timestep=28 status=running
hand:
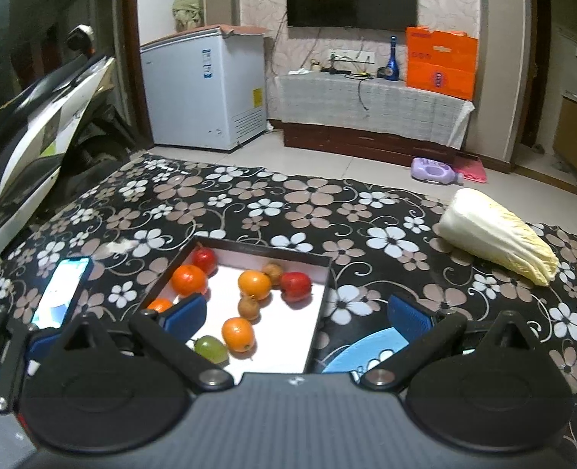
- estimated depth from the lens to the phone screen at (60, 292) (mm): 299
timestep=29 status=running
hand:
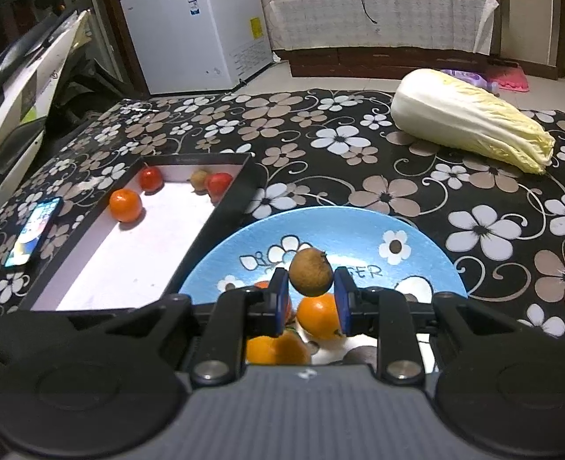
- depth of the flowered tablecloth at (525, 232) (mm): 241
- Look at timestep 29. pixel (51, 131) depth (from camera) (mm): 1057
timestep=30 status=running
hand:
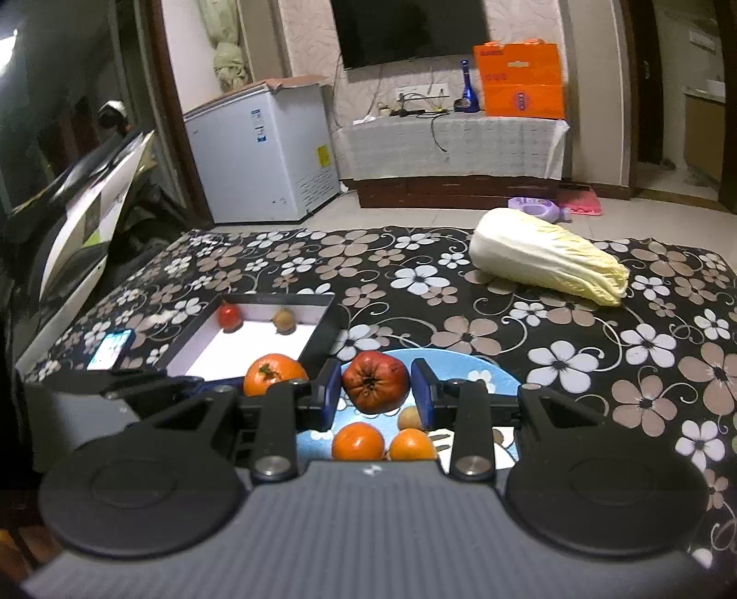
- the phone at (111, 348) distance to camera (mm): 410
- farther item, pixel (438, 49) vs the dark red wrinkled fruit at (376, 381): pixel (438, 49)
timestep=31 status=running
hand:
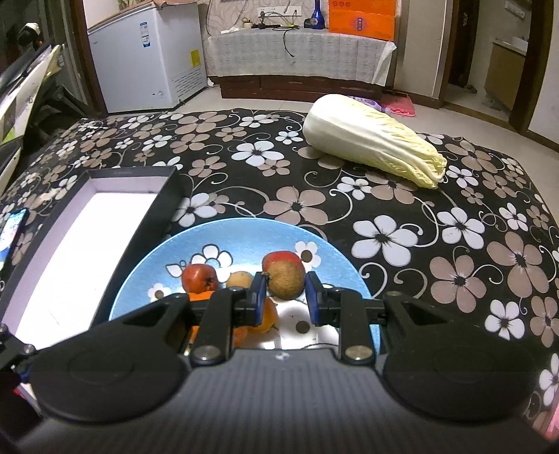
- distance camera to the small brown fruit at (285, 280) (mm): 133
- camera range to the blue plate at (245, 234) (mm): 235
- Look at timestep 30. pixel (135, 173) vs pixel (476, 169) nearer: pixel (135, 173)
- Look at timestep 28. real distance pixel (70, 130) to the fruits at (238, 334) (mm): 1114
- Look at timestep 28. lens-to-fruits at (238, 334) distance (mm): 246
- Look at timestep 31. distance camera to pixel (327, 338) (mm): 179
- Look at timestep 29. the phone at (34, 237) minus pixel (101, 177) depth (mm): -97
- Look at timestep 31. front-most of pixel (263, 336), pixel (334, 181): pixel (263, 336)
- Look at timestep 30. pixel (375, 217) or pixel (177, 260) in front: pixel (177, 260)
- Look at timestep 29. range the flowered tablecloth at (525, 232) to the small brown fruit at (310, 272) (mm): 230
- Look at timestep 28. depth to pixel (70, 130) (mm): 817
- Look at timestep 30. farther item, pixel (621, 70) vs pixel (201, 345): pixel (621, 70)
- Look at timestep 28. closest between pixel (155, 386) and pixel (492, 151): pixel (155, 386)
